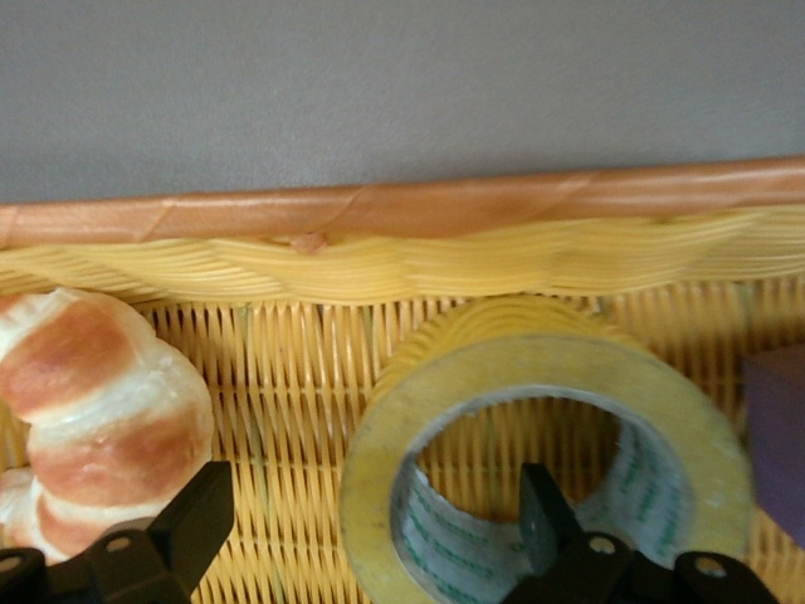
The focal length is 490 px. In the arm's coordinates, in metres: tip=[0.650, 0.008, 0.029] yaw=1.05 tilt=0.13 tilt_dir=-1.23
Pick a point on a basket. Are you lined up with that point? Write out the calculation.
Basket: pixel (686, 254)
Where the gripper would land: (375, 491)
Gap right in the image ≈ 0.091 m
Gap up in the image ≈ 0.080 m
Image right, in the arm's axes = (cos(yaw), sin(yaw)) = (cos(1.05), sin(1.05)) = (0.498, 0.867)
Image up, in the arm's axes = (-sin(yaw), cos(yaw)) = (-0.867, 0.498)
Move = gap right * image right + gap up * image up = 0.091 * (0.498, 0.867) + 0.080 * (-0.867, 0.498) = (-0.024, 0.119) m
New position = tip + move = (0.650, 0.008) + (-0.024, 0.119) = (0.626, 0.127) m
Distance to move = sqrt((-0.024)^2 + 0.119^2) = 0.121 m
Lined up (within 0.02 m)? 0.121 >= 0.02, so no
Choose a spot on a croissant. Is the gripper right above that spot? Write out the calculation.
Croissant: pixel (116, 408)
Where the gripper would land: (375, 491)
Gap right in the image ≈ -0.073 m
Gap up in the image ≈ 0.037 m
Image right, in the arm's axes = (cos(yaw), sin(yaw)) = (cos(1.05), sin(1.05)) = (0.498, 0.867)
Image up, in the arm's axes = (-sin(yaw), cos(yaw)) = (-0.867, 0.498)
Move = gap right * image right + gap up * image up = -0.073 * (0.498, 0.867) + 0.037 * (-0.867, 0.498) = (-0.068, -0.045) m
New position = tip + move = (0.650, 0.008) + (-0.068, -0.045) = (0.582, -0.037) m
Distance to move = sqrt((-0.068)^2 + (-0.045)^2) = 0.082 m
Lined up (within 0.02 m)? 0.082 >= 0.02, so no
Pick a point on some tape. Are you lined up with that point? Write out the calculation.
Tape: pixel (674, 493)
Where the gripper would land: (375, 491)
Gap right in the image ≈ 0.090 m
Gap up in the image ≈ 0.011 m
Image right, in the arm's axes = (cos(yaw), sin(yaw)) = (cos(1.05), sin(1.05)) = (0.498, 0.867)
Image up, in the arm's axes = (-sin(yaw), cos(yaw)) = (-0.867, 0.498)
Move = gap right * image right + gap up * image up = 0.090 * (0.498, 0.867) + 0.011 * (-0.867, 0.498) = (0.035, 0.084) m
New position = tip + move = (0.650, 0.008) + (0.035, 0.084) = (0.685, 0.092) m
Distance to move = sqrt(0.035^2 + 0.084^2) = 0.091 m
Lined up (within 0.02 m)? 0.091 >= 0.02, so no
